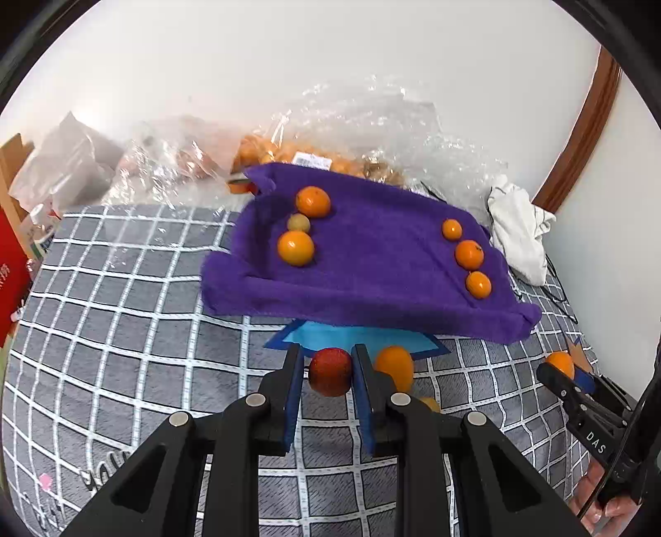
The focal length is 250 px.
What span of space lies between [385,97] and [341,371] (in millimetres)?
440

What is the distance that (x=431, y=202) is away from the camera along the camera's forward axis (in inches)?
13.79

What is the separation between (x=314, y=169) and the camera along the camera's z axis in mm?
317

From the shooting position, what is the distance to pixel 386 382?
8.8 cm

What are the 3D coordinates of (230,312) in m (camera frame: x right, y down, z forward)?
(-0.078, 0.021, 0.198)

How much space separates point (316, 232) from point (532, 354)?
333 mm

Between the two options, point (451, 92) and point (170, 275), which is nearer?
point (170, 275)

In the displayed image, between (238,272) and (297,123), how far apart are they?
0.956ft

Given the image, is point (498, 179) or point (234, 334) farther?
point (498, 179)

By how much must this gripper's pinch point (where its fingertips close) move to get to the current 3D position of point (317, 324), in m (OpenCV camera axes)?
(-0.007, -0.002, 0.089)

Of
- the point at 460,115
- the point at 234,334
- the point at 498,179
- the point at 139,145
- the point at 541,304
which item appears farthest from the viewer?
the point at 498,179

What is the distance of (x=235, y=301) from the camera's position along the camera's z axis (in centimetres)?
19.0

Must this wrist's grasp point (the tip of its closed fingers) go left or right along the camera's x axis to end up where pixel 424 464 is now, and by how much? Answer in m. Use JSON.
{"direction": "right", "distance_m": 0.025}

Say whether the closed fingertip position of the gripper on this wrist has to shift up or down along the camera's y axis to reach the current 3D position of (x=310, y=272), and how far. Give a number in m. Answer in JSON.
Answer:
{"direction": "up", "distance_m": 0.048}

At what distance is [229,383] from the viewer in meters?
0.168

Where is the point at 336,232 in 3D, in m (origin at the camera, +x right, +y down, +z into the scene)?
(0.012, -0.063, 0.293)

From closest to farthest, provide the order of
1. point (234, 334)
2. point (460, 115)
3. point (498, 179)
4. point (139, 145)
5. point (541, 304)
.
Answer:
point (234, 334)
point (139, 145)
point (541, 304)
point (460, 115)
point (498, 179)

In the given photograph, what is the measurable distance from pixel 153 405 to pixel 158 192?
0.240 meters

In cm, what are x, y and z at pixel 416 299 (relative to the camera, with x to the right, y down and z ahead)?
(9.7, 1.4, 26.0)

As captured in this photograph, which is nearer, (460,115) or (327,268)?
(327,268)

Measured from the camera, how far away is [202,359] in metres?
0.172

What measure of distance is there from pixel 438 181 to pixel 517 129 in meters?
0.285

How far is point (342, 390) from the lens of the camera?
11.1 centimetres

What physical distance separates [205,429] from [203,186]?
291 mm

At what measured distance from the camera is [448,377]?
0.213 metres

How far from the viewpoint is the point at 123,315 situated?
0.568ft

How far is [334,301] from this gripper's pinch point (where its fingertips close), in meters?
0.074
